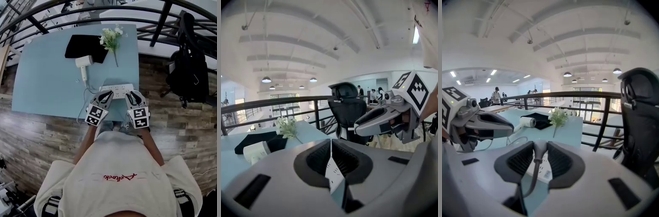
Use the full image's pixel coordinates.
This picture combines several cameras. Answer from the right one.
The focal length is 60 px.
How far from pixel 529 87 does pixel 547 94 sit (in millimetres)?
5230

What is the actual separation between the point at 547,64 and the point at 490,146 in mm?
5415

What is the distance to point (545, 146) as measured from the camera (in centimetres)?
10.3

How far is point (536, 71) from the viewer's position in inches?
138.78

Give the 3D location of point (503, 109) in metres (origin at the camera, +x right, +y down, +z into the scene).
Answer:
(-1.187, 0.026, 1.355)

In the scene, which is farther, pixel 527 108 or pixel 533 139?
pixel 527 108

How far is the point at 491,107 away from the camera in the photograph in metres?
1.434

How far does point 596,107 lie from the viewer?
19.372 ft

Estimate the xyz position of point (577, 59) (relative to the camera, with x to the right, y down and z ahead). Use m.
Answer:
(2.062, -3.522, 3.846)

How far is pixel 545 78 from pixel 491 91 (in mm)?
4939

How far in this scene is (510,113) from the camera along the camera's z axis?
809mm

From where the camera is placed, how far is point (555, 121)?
1.570 feet

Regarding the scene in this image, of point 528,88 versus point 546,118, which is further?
point 528,88

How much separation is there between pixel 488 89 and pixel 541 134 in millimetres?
6666

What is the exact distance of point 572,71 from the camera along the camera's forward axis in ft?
17.899

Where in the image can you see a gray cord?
(535,173)

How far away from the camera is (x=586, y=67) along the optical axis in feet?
15.255
